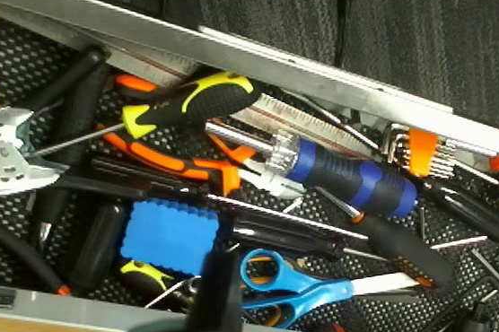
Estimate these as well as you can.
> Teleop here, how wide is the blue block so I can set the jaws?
2.2 in
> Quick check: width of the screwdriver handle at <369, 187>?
1.2 in
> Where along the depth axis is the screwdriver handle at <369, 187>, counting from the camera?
18.8 in
